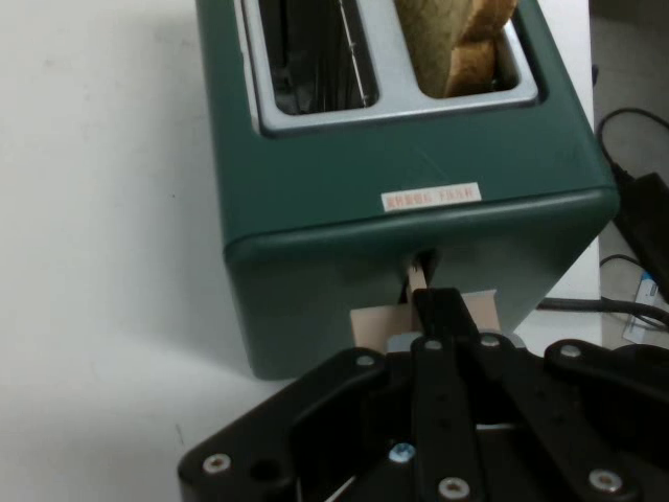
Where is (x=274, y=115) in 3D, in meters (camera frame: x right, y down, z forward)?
(-0.020, -0.043, 0.203)

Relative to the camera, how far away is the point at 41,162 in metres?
0.378

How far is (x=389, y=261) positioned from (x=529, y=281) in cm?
7.2

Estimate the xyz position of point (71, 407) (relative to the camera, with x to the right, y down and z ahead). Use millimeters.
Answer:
(-131, 78, 317)

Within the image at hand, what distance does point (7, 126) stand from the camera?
15.28 inches

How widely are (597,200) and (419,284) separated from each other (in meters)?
0.061

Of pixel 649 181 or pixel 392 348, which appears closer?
pixel 392 348

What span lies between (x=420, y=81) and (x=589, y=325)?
180 millimetres

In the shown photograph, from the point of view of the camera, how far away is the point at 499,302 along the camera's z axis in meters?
0.263

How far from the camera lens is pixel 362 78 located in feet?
0.758

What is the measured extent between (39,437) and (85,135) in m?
0.179

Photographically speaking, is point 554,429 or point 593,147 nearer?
point 554,429

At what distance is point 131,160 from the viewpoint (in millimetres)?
381

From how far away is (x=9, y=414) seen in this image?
12.39 inches

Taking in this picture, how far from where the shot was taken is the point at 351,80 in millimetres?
256

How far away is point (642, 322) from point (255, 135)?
91.0cm

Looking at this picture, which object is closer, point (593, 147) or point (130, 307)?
point (593, 147)

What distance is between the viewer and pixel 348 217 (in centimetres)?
18.9

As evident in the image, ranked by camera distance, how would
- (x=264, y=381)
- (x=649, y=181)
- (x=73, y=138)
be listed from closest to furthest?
(x=264, y=381), (x=73, y=138), (x=649, y=181)

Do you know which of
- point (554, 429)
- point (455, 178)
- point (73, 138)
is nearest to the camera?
point (554, 429)

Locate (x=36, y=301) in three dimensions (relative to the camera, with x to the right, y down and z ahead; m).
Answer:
(-0.159, 0.028, 0.340)

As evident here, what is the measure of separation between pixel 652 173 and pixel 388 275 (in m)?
0.990

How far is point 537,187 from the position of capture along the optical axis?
7.72 inches
